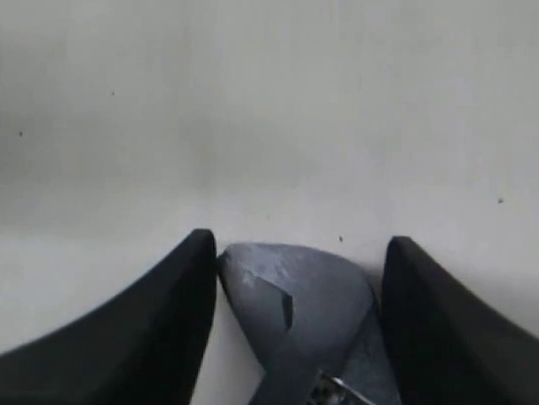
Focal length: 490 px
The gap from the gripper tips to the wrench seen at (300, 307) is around 0.011 m.
